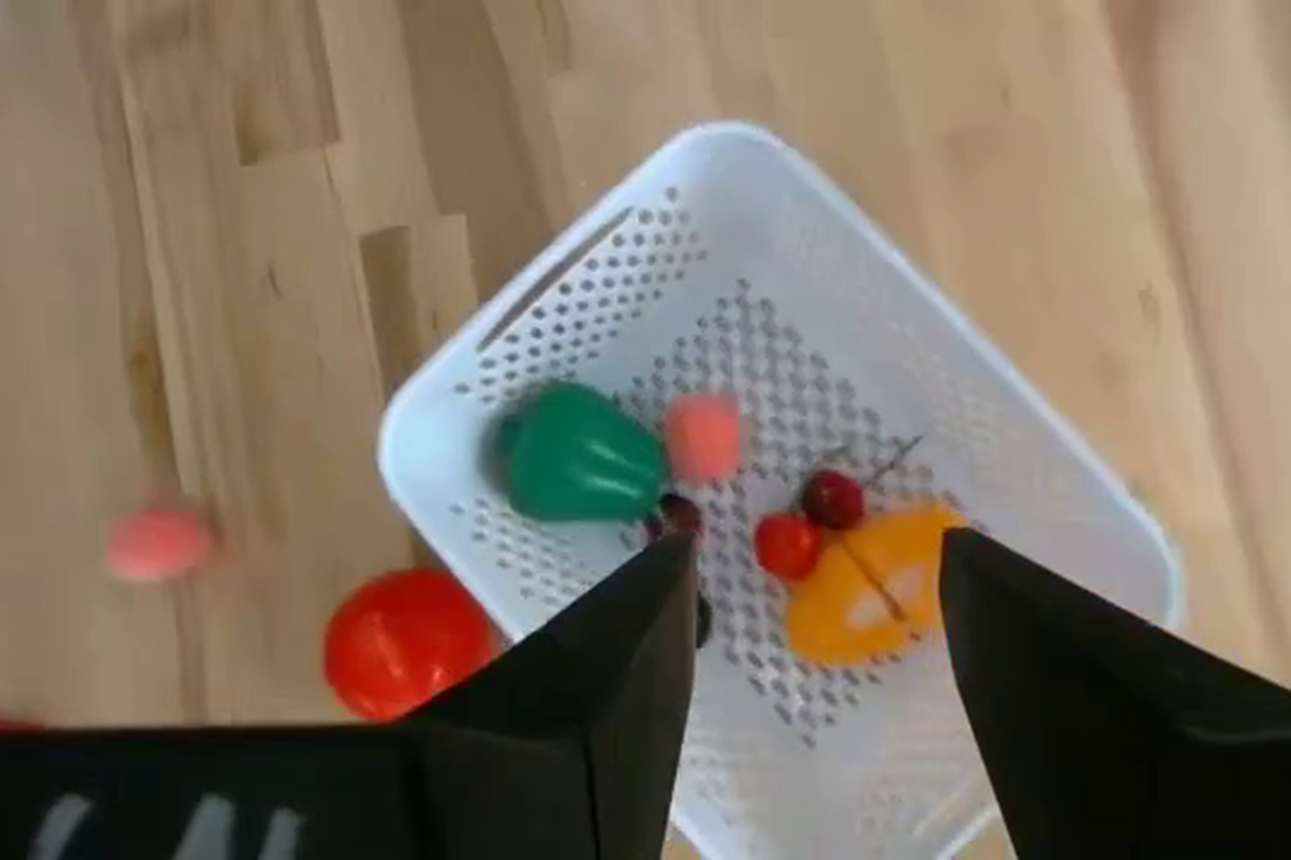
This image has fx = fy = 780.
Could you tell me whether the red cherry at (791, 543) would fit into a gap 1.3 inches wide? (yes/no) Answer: yes
